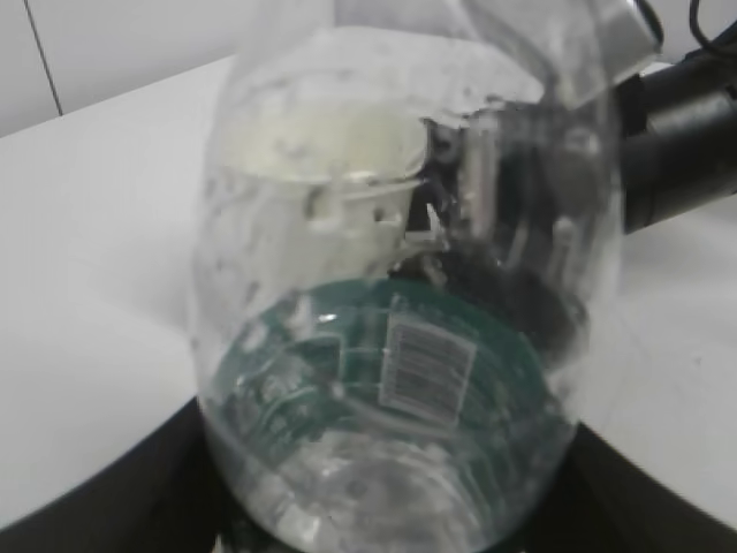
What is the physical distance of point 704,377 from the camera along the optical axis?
0.214 metres

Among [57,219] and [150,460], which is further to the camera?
[57,219]

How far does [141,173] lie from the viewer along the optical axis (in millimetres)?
350

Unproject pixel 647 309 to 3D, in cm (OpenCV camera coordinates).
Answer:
(12.1, 2.3, 24.8)

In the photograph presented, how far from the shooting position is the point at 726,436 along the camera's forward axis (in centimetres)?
19.2

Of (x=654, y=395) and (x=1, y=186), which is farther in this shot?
(x=1, y=186)

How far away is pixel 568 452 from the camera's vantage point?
91 mm

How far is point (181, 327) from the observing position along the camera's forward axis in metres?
0.232

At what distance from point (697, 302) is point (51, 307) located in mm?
279

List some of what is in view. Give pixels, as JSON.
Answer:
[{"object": "bottle", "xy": [397, 312]}]

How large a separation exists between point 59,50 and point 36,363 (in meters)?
0.308

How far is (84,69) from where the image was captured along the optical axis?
1.477 ft

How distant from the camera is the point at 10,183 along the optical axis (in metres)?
0.335

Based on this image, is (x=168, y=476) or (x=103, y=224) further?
(x=103, y=224)

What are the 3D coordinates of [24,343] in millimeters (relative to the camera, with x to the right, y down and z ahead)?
(-134, 34, 223)

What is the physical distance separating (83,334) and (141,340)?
2.4cm

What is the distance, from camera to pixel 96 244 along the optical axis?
0.282 m

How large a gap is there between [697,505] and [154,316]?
0.674ft
